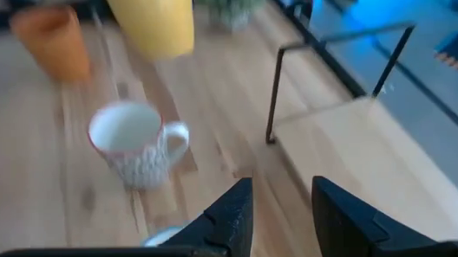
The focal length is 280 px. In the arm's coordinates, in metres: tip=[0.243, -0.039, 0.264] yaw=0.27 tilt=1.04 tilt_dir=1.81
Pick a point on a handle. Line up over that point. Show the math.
Handle: at (176, 130)
Spot straight below the gripper: below the image
Error right in the image ≈ -0.103 m
Error up in the image ≈ 0.172 m
Image right, in the arm's axes = (cos(yaw), sin(yaw)) = (cos(0.27), sin(0.27)) = (0.964, 0.267)
Image up, in the arm's axes = (-sin(yaw), cos(yaw)) = (-0.267, 0.964)
Move = error right × image right + error up × image up = -0.103 × (0.964, 0.267) + 0.172 × (-0.267, 0.964) = (-0.145, 0.138) m
Goal = tip + move = (0.243, -0.039) + (-0.145, 0.138) = (0.098, 0.099) m
Distance to move = √((-0.145)² + 0.138²) = 0.200 m
Already lined up (within 0.02 m)? 0.200 ≥ 0.02, so no
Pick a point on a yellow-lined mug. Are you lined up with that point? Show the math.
Yellow-lined mug: at (151, 7)
Spot straight below the gripper: below the image
Error right in the image ≈ -0.117 m
Error up in the image ≈ 0.226 m
Image right, in the arm's axes = (cos(yaw), sin(yaw)) = (cos(0.27), sin(0.27)) = (0.964, 0.267)
Image up, in the arm's axes = (-sin(yaw), cos(yaw)) = (-0.267, 0.964)
Move = error right × image right + error up × image up = -0.117 × (0.964, 0.267) + 0.226 × (-0.267, 0.964) = (-0.173, 0.187) m
Goal = tip + move = (0.243, -0.039) + (-0.173, 0.187) = (0.070, 0.148) m
Distance to move = √((-0.173)² + 0.187²) = 0.255 m
Lined up (within 0.02 m)? 0.255 ≥ 0.02, so no
